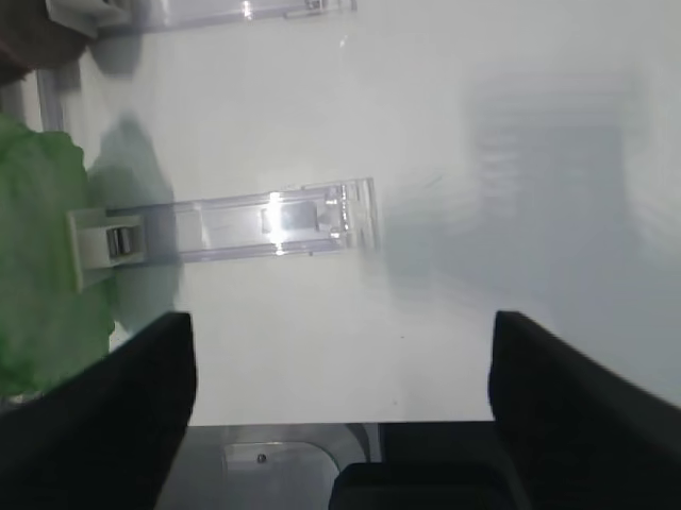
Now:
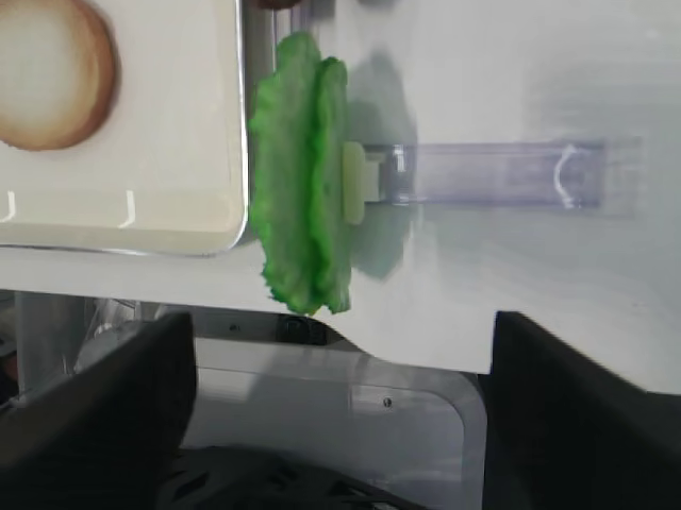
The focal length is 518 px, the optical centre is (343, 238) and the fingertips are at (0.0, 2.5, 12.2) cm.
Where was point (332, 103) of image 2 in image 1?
[23, 178]
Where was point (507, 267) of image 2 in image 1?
[277, 315]
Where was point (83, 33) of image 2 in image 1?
out of view
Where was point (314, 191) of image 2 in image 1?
out of view
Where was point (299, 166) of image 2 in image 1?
out of view
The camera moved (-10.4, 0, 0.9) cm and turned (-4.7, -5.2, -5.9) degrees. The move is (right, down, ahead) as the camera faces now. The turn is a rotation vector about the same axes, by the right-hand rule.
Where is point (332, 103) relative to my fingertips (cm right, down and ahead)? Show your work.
Same point in image 1: (23, 178)
Lens distortion: small
With the camera's turn undone = (23, 178) rotated by (4.7, 5.2, 5.9) degrees = (90, 109)
Disparity in x = 90 − 332 = -242 px
Pixels from centre = 90 − 343 = -253 px
Depth = (focal length × move right − pixels from centre × move ahead) / disparity = (518 × (-10.4) − (-253) × 0.9) / (-242) = (-5387.2 − (-227.7)) / (-242) = -5159.5 / (-242) = 21.3 cm
Right of the camera = (x − centre x) × depth / focal length = (332 − 343) × 21.3 / 518 = -0.5 cm
Down from the camera = (y − centre y) × depth / focal length = (103 − 238) × 21.3 / 518 = -5.6 cm
From the fingertips = (right, down, depth) − fingertips = (-0.5, -5.6, 21.3) − (0.0, 2.5, 12.2) = (-0.5, -8.1, 9.1) cm
If I closed now, would that point be between the fingertips? no
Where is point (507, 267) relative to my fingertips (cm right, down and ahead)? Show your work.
Same point in image 1: (277, 315)
Lens distortion: small
With the camera's turn undone = (277, 315) rotated by (4.7, 5.2, 5.9) degrees = (319, 267)
Disparity in x = 319 − 507 = -188 px
Pixels from centre = 319 − 343 = -24 px
Depth = (focal length × move right − pixels from centre × move ahead) / disparity = (518 × (-10.4) − (-24) × 0.9) / (-188) = (-5387.2 − (-21.6)) / (-188) = -5365.6 / (-188) = 28.5 cm
Right of the camera = (x − centre x) × depth / focal length = (507 − 343) × 28.5 / 518 = 9.0 cm
Down from the camera = (y − centre y) × depth / focal length = (267 − 238) × 28.5 / 518 = 1.6 cm
From the fingertips = (right, down, depth) − fingertips = (9.0, 1.6, 28.5) − (0.0, 2.5, 12.2) = (9.0, -0.9, 16.3) cm
If I closed now, would that point be between the fingertips? no
